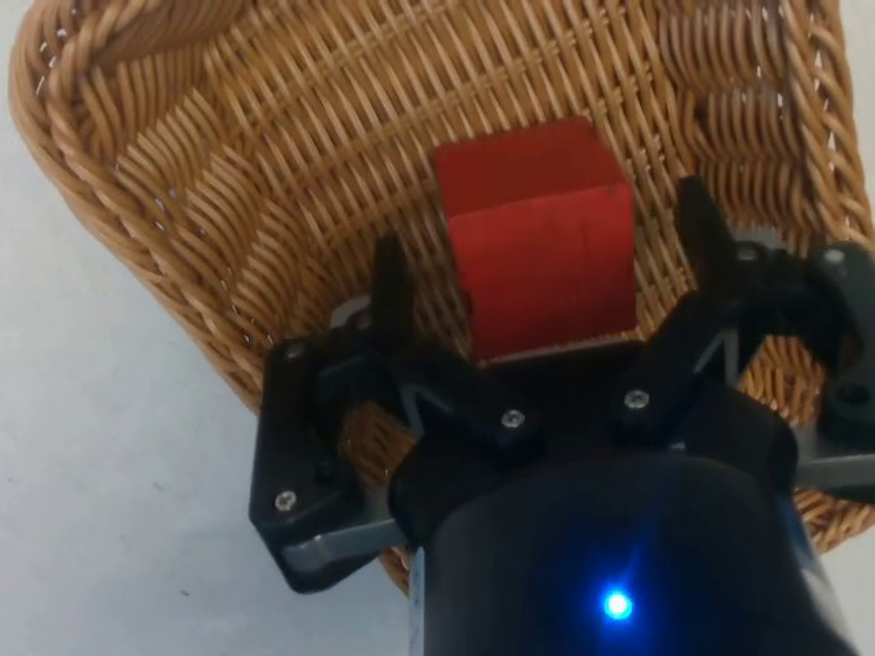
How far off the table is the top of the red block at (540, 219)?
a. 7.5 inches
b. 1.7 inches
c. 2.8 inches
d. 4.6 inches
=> c
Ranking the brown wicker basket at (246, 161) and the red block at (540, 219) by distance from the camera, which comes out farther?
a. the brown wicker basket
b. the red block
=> a
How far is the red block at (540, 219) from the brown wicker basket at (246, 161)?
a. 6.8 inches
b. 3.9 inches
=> b
